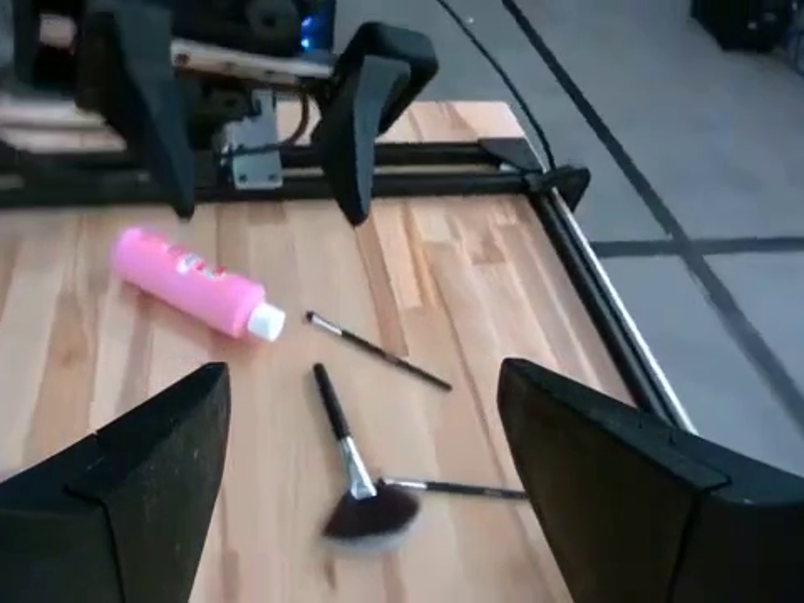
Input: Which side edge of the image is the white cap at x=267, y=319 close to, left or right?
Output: Left
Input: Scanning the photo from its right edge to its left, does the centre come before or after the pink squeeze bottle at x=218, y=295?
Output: Before
